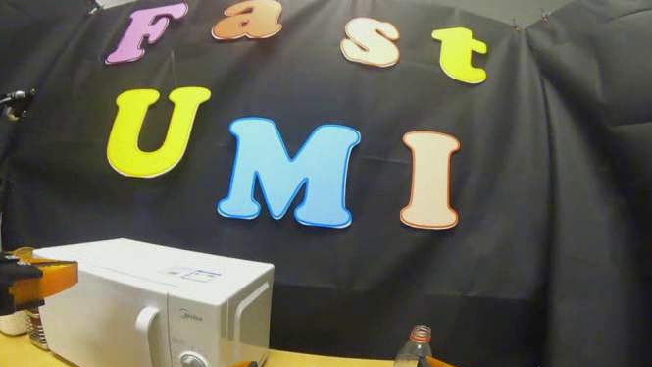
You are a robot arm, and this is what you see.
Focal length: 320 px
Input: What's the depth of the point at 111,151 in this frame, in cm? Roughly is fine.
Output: ~80 centimeters
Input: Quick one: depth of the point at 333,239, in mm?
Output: ~762 millimeters
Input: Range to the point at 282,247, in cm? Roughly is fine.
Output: ~76 centimeters
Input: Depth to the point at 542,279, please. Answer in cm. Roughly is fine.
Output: ~66 centimeters
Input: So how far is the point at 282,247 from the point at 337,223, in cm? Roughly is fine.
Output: ~15 centimeters
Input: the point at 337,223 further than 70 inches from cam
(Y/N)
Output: N
